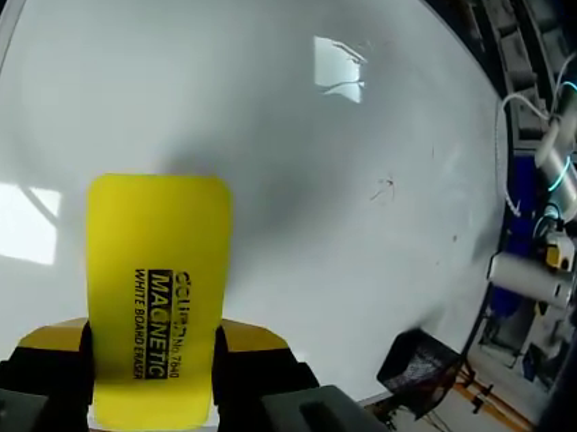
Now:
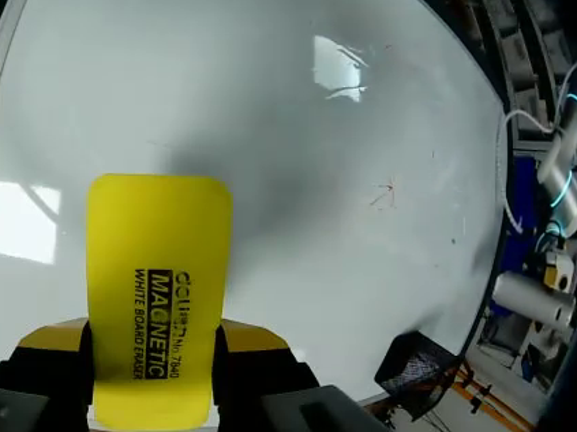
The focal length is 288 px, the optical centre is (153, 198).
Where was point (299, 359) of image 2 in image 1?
[299, 359]
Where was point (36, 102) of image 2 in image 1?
[35, 100]
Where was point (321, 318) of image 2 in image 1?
[322, 317]
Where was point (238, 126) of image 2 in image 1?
[237, 124]
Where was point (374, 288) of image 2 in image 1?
[375, 286]
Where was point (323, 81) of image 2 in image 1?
[323, 80]
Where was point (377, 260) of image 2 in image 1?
[377, 259]
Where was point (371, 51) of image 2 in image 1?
[370, 46]
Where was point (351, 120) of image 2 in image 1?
[350, 117]
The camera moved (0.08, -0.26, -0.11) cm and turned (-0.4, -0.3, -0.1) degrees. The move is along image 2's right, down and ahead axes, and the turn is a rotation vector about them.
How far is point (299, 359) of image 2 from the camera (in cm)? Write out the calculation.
In image 1: (299, 359)
Lens distortion: too large to triangulate
Estimated depth: about 22.0 cm
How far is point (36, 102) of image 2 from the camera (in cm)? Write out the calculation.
In image 1: (35, 100)
Lens distortion: too large to triangulate
Estimated depth: about 18.2 cm
